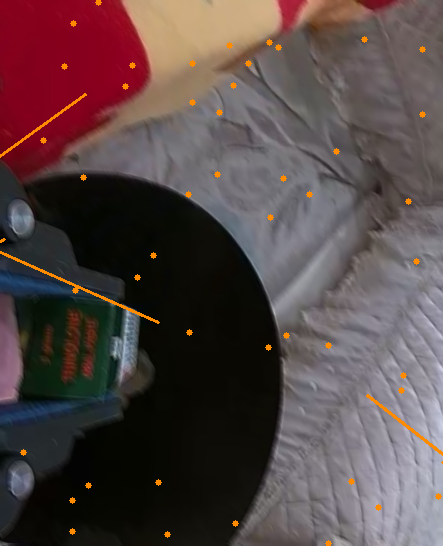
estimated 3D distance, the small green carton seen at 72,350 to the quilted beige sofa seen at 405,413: 63.6 centimetres
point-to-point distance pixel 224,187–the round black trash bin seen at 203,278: 63.5 centimetres
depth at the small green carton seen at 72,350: 10.5 centimetres
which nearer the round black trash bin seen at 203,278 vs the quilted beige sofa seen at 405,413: the round black trash bin
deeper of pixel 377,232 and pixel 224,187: pixel 377,232
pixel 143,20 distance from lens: 15.3 centimetres
